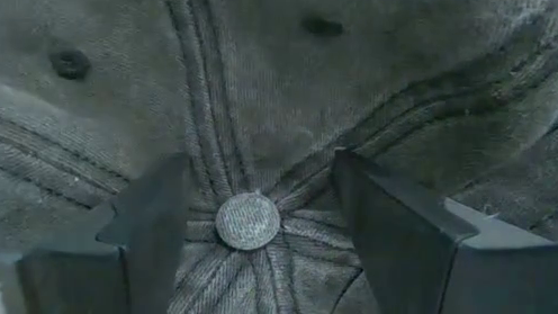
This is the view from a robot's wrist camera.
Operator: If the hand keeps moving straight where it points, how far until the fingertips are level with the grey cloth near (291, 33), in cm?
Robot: 0.9 centimeters.
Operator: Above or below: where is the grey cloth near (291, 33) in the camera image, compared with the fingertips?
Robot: Above.
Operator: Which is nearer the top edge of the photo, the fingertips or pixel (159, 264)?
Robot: The fingertips.
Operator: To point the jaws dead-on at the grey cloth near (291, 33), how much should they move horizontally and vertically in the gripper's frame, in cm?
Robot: Right 0.5 centimeters, up 4.0 centimeters.
